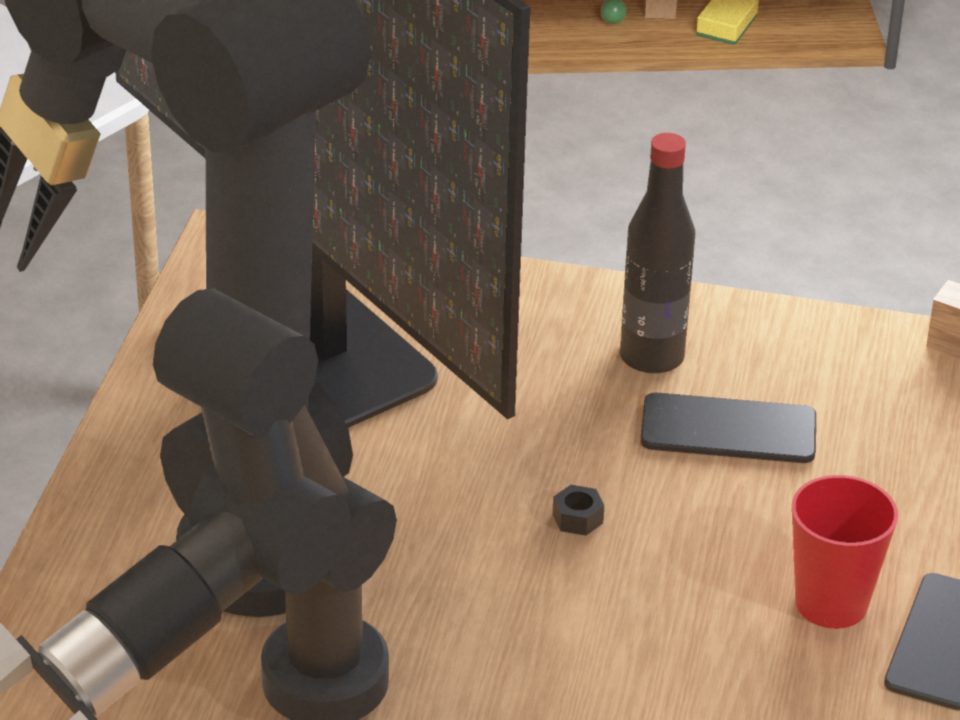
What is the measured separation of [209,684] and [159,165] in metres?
1.784

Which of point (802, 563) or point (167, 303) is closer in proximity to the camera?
point (802, 563)

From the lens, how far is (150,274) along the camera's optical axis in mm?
3213

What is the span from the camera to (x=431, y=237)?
2.117 metres

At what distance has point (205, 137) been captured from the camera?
185.6 cm

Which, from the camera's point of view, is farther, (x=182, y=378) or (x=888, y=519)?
(x=888, y=519)

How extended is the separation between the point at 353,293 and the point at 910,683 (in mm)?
686

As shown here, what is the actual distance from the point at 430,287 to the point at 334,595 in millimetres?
297

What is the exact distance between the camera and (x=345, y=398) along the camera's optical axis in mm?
2341

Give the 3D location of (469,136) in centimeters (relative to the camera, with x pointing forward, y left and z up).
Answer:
(201.2, 0.8, 17.0)

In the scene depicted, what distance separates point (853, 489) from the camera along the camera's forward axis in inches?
83.96

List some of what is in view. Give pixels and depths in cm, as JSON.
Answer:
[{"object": "cup", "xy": [839, 547], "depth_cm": 206.8}, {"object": "phone", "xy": [729, 427], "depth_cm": 232.3}]

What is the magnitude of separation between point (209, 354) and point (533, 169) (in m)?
2.046

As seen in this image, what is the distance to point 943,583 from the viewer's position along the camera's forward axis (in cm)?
217.1

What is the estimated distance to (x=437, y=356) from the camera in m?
2.183

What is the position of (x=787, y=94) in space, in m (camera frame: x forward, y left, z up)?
(3.942, -0.459, 0.396)

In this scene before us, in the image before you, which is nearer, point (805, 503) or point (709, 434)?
point (805, 503)

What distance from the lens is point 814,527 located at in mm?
2148
